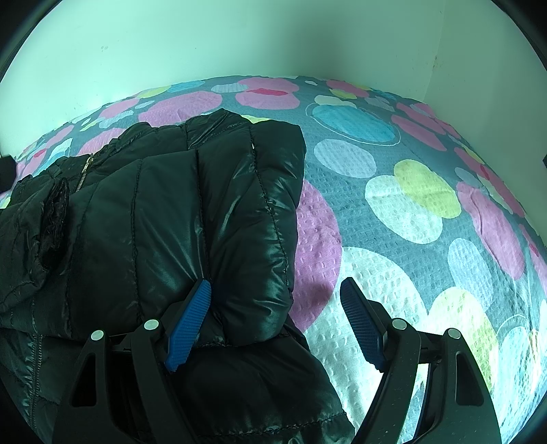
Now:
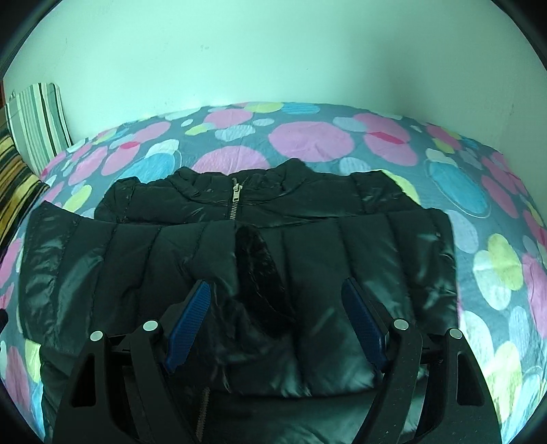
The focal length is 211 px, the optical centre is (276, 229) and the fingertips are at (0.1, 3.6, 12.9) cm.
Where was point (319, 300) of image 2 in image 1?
[94, 235]
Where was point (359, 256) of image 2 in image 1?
[144, 187]
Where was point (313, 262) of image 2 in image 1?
[102, 202]
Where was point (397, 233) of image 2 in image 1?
[200, 161]
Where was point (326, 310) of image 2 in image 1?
[100, 242]
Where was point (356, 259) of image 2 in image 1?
[139, 190]
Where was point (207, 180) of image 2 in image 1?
[72, 161]
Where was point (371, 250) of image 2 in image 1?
[163, 184]
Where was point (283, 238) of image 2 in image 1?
[95, 190]
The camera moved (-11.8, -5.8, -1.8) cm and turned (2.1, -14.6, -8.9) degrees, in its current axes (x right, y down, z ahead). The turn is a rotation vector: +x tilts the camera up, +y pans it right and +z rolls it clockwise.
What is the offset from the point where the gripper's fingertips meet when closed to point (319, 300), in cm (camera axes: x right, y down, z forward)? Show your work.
Match in image 1: (94, 235)
Lens distortion: too large to triangulate
Depth ≈ 14.1 cm
Right of the camera ≈ 3.0 cm
Down from the camera ≈ 5.0 cm
From the fingertips = (right, down, depth) - fingertips = (3.0, 5.0, 14.1) - (0.1, 3.6, 12.9) = (2.9, 1.4, 1.2) cm
Between the fingers? maybe
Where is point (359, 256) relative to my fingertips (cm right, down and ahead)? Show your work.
Match in image 1: (144, 187)
Lens distortion: too large to triangulate
Depth ≈ 16.6 cm
Right of the camera ≈ 6.9 cm
Down from the camera ≈ 2.3 cm
From the fingertips = (right, down, depth) - fingertips = (6.9, 2.3, 16.6) - (0.1, 3.6, 12.9) = (6.8, -1.3, 3.7) cm
Between the fingers? no
